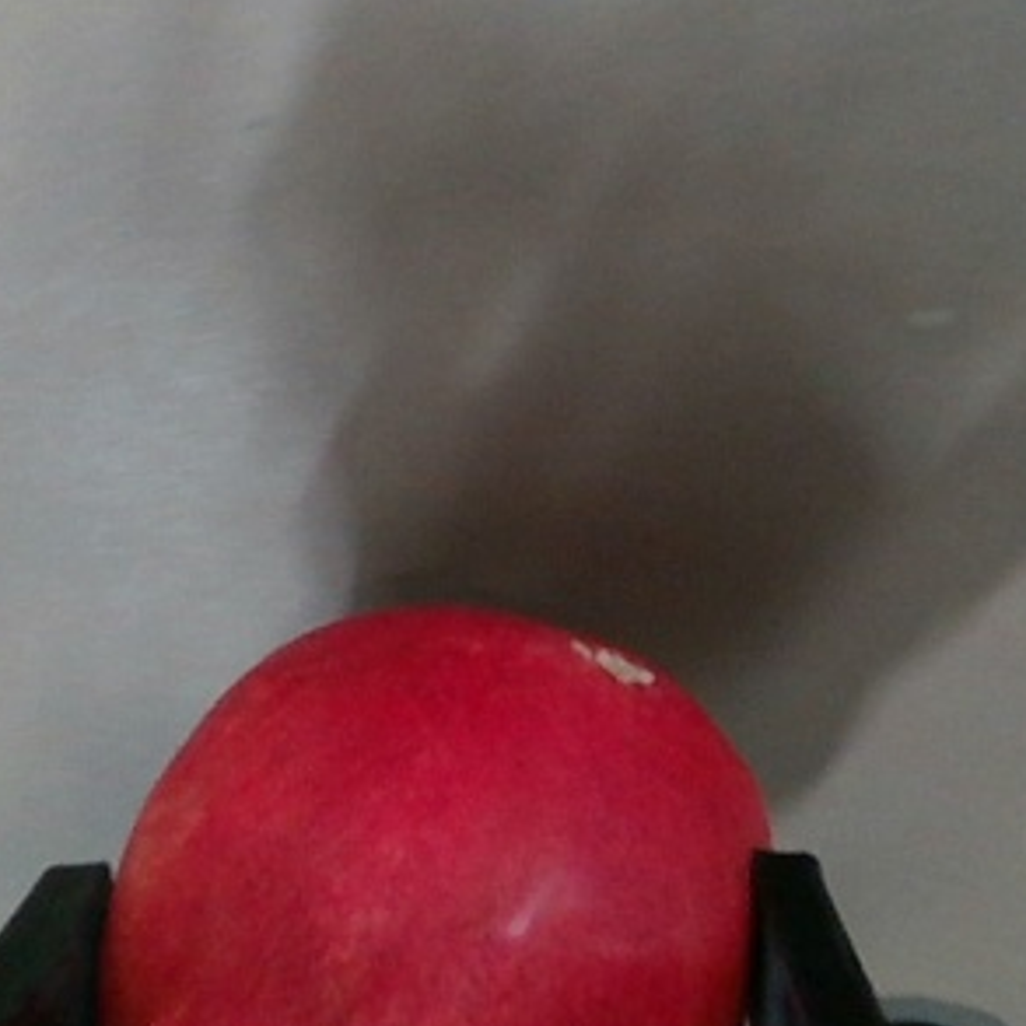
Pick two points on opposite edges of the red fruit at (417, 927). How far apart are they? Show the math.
Physical span ≈ 6.3 cm
Opposite edges: (110, 927), (747, 927)
Apparent span = 747 - 110 = 637 px
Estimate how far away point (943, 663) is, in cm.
18.0
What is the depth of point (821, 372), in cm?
16.4
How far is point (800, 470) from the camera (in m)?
0.17
